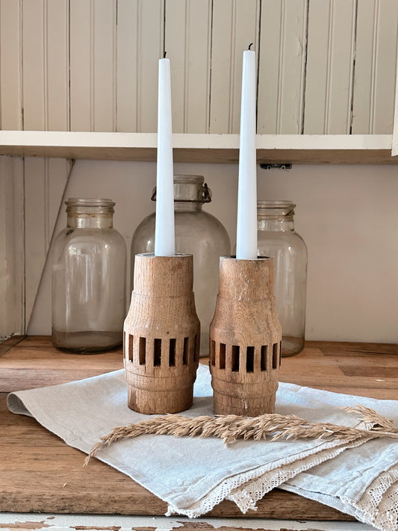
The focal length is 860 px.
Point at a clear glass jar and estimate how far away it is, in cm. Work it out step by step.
Location: (192, 242)
Opposite edges: (177, 175), (207, 354)
Size in pixels = √((207 − 177)² + (354 − 175)²) = 181 px
True size ≈ 28.3 cm
Distance from the camera = focal length × true size / size in pixels = 860 × 28.3 / 181 = 134.5 cm
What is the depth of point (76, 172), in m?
1.491
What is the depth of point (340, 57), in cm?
140.0
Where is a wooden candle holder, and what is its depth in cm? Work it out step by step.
Location: (245, 339)
Opposite edges: (245, 415), (246, 260)
Size in pixels = √((246 − 245)² + (415 − 260)²) = 155 px
True size ≈ 17.8 cm
Distance from the camera = focal length × true size / size in pixels = 860 × 17.8 / 155 = 98.8 cm
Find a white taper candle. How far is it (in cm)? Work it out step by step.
Location: (246, 165)
Opposite edges: (246, 259), (248, 50)
Size in pixels = √((248 − 246)² + (259 − 50)²) = 209 px
True size ≈ 24.1 cm
Distance from the camera = focal length × true size / size in pixels = 860 × 24.1 / 209 = 99.2 cm
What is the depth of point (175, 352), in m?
1.004
